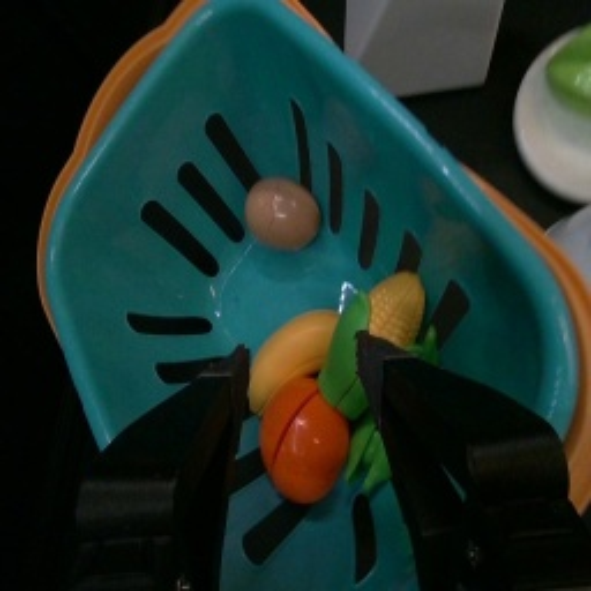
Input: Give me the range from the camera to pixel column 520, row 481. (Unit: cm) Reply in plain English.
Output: I'd estimate 7.1 centimetres.
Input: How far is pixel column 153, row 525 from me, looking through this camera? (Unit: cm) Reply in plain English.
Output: I'd estimate 6.9 centimetres.
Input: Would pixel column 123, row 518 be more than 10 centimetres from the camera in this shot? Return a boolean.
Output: False
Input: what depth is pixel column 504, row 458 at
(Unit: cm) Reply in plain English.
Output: Its depth is about 7.2 centimetres.
